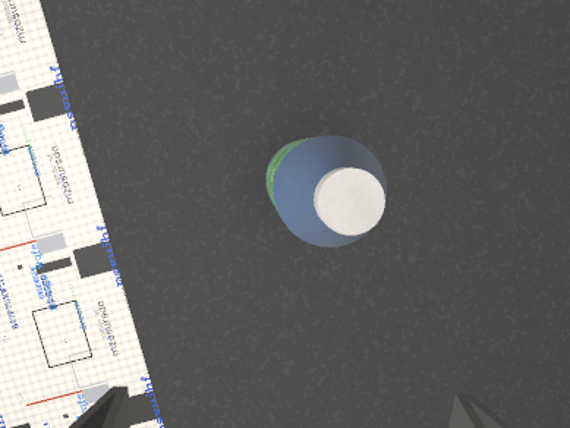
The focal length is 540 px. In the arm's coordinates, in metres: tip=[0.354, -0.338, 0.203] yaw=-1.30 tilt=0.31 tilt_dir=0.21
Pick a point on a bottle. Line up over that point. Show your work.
Bottle: at (336, 194)
Spot straight below the gripper: (259, 234)
Error right in the picture ≈ 0.027 m
Error up in the picture ≈ 0.049 m
Picture right, in the arm's axes = (cos(yaw), sin(yaw)) = (cos(-1.30), sin(-1.30)) = (0.267, -0.964)
Picture up, in the arm's axes = (-sin(yaw), cos(yaw)) = (0.964, 0.267)
Move = error right × picture right + error up × picture up = 0.027 × (0.267, -0.964) + 0.049 × (0.964, 0.267) = (0.054, -0.013) m
Target = tip + move = (0.354, -0.338) + (0.054, -0.013) = (0.408, -0.351) m
Length of the move = √(0.054² + (-0.013)²) = 0.056 m
Lined up to begin with (within 0.02 m)? 0.056 ≥ 0.02, so no
